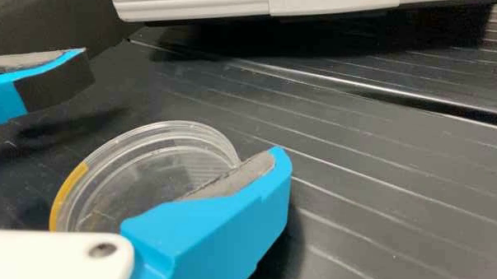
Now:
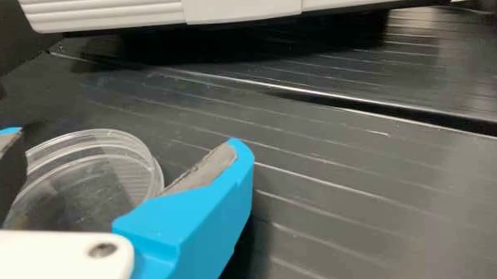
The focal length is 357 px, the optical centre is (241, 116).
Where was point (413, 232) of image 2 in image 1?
out of view
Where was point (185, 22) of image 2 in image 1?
[268, 13]
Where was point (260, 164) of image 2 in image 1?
[349, 170]
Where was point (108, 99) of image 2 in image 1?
[186, 89]
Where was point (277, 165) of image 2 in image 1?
[368, 174]
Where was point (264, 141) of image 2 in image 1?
[352, 146]
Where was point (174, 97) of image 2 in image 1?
[252, 91]
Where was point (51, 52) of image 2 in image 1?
[131, 40]
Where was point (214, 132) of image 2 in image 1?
[296, 131]
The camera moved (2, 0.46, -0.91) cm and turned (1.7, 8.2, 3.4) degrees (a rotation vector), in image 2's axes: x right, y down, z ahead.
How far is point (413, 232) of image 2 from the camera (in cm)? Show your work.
In image 1: out of view, so can't triangulate
Depth by eye ~ 16.1 cm
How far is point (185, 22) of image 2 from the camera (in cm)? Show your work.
In image 1: (268, 13)
Lens distortion: small
Corrected for the turn = (268, 13) rotated by (-1.7, -8.2, -3.4) degrees = (211, 24)
Shift in x = 211 - 185 = 26 px
Pixels from centre = 211 - 241 = -30 px
Depth = (focal length * move right - pixels from centre * move ahead) / shift = (357 * 2 - (-30) * (-0.91)) / 26 = (714 - 27.3) / 26 = 686.7 / 26 = 26.4 cm
